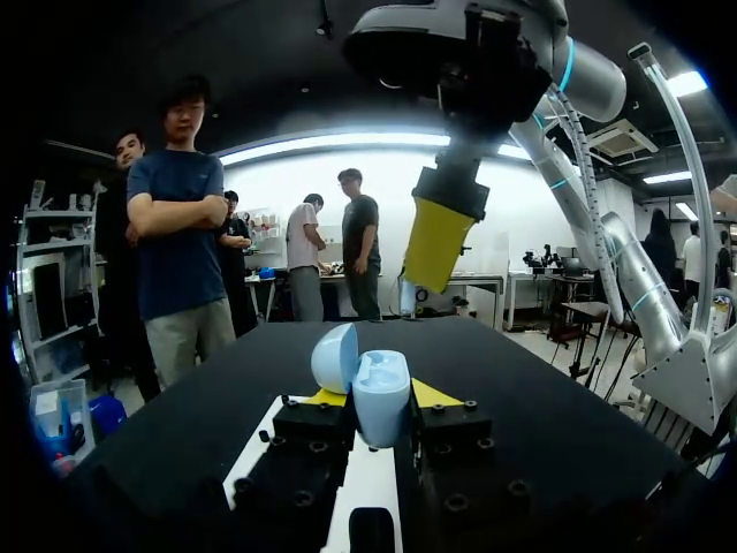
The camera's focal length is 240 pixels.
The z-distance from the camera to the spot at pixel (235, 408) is 26.9 cm.
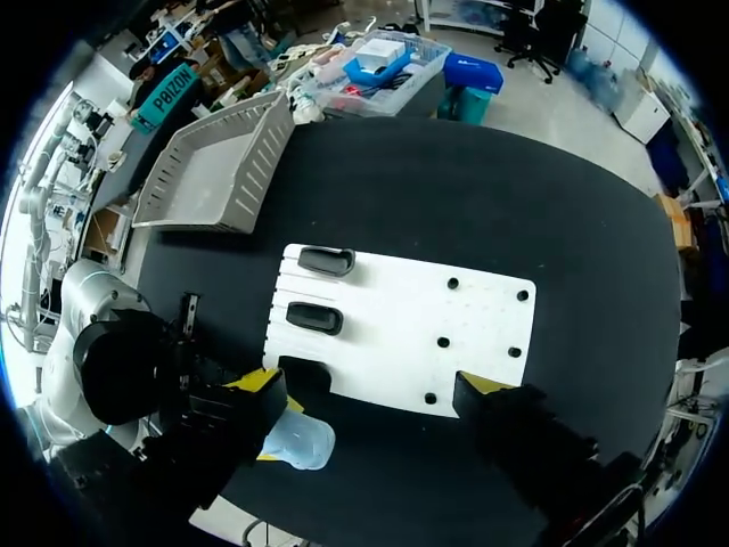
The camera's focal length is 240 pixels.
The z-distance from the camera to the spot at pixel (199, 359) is 12.3 cm.
